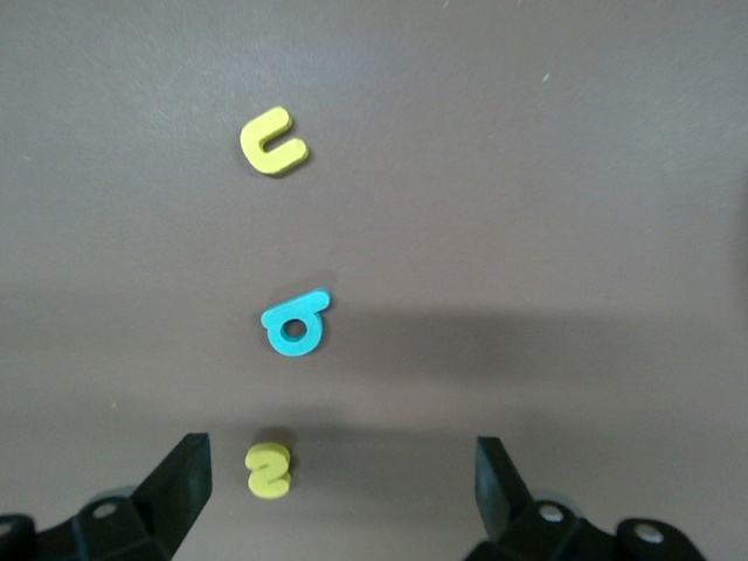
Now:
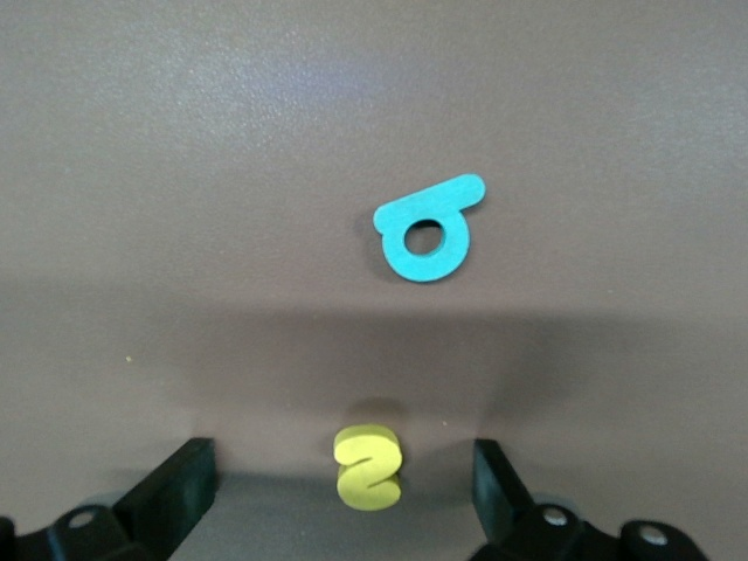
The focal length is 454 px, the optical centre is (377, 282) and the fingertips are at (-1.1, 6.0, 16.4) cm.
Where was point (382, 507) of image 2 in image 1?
[282, 495]
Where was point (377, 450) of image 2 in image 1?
[272, 460]
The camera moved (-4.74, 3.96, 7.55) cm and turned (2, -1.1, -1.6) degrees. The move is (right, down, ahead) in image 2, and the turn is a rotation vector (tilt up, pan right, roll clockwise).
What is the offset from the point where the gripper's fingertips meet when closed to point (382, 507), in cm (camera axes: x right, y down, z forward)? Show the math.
Same point in image 1: (282, 495)
Lens distortion: small
Without the rotation = (282, 495) rotated by (-2, 1.1, 1.6) degrees = (283, 511)
Shift in x = 283 - 382 = -99 px
Pixels from centre = 283 - 377 = -94 px
Depth = (focal length * move right - pixels from centre * move ahead) / shift = (454 * (-4.74) - (-94) * 7.55) / (-99) = (-2151.96 - (-709.7)) / (-99) = -1442.26 / (-99) = 14.6 cm
Right of the camera = (x - centre x) * depth / focal length = (382 - 377) * 14.6 / 454 = 0.2 cm
Down from the camera = (y - centre y) * depth / focal length = (507 - 282) * 14.6 / 454 = 7.2 cm
From the fingertips = (right, down, depth) - fingertips = (0.2, 7.2, 14.6) - (-1.1, 6.0, 16.4) = (1.3, 1.2, -1.8) cm
Is that point where the fingertips would close? maybe
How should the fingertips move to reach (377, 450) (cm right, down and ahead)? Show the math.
Same point in image 1: (272, 460)
Lens distortion: small
Without the rotation = (272, 460) rotated by (-2, 1.1, 1.6) degrees = (275, 475)
Shift in x = 275 - 377 = -102 px
Pixels from centre = 275 - 377 = -102 px
Depth = (focal length * move right - pixels from centre * move ahead) / shift = (454 * (-4.74) - (-102) * 7.55) / (-102) = (-2151.96 - (-770.1)) / (-102) = -1381.86 / (-102) = 13.5 cm
Right of the camera = (x - centre x) * depth / focal length = (377 - 377) * 13.5 / 454 = 0.0 cm
Down from the camera = (y - centre y) * depth / focal length = (450 - 282) * 13.5 / 454 = 5.0 cm
From the fingertips = (right, down, depth) - fingertips = (0.0, 5.0, 13.5) - (-1.1, 6.0, 16.4) = (1.1, -1.0, -2.9) cm
Is that point where the fingertips would close? maybe
